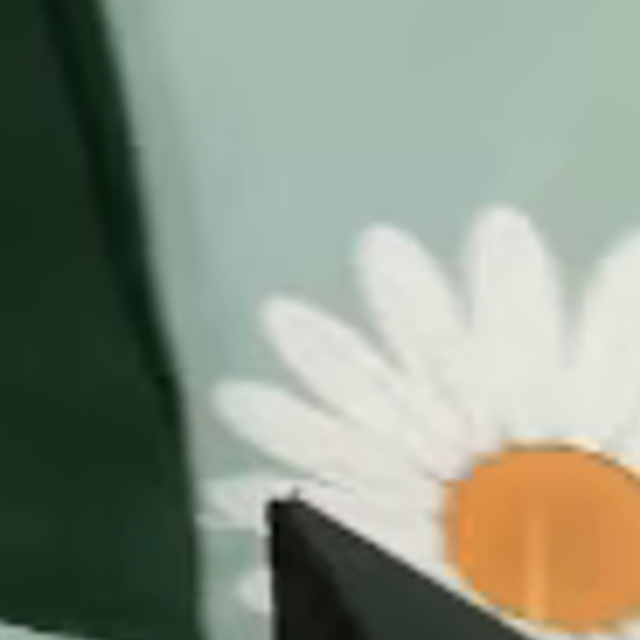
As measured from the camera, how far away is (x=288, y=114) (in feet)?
0.844

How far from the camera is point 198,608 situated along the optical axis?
0.313 metres

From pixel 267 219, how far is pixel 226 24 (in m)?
0.035

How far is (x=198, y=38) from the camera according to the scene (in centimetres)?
25.3

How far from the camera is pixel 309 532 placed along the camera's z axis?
0.609 ft

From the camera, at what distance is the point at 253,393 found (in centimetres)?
28.6

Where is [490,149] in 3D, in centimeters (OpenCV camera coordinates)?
(2.6, -2.6, 25.3)

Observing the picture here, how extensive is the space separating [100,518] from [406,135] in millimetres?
100

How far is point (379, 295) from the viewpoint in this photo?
27.1cm

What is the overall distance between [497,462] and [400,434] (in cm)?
1.7

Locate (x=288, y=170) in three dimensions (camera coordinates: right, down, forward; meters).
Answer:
(-0.005, -0.024, 0.262)

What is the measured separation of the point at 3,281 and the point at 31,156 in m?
0.027

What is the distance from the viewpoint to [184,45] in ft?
0.835

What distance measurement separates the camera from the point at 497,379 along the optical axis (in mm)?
274

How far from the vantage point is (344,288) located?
272 mm

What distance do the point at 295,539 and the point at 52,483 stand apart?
0.419ft

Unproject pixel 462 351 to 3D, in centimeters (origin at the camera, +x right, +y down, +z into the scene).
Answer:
(2.3, 0.5, 27.3)

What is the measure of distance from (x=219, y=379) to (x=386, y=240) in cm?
4.3
